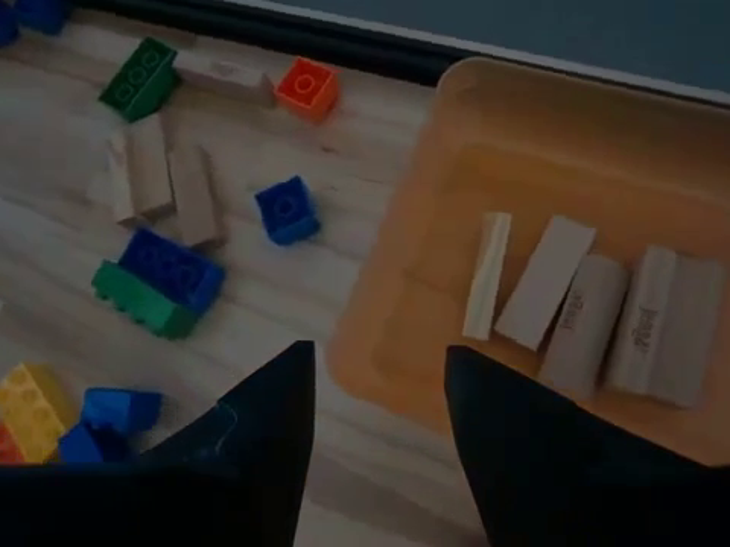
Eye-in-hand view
Query: In a mirrored, selfie-style preview of this shot, which way from the long wooden block at [528, 312] is the small blue block at [289, 215]: right or left? Format: JSON
Result: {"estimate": "right"}
Query: Which would survive longer if the image were gradually cropped from the right: the yellow brick at [28, 397] or the long wooden block at [528, 312]? Format: JSON
Result: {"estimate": "the yellow brick"}
Query: Suppose someone rolled the small blue block at [289, 215] directly at the yellow brick at [28, 397]. Would it head toward the left or right of the photo? Format: JSON
Result: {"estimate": "left"}
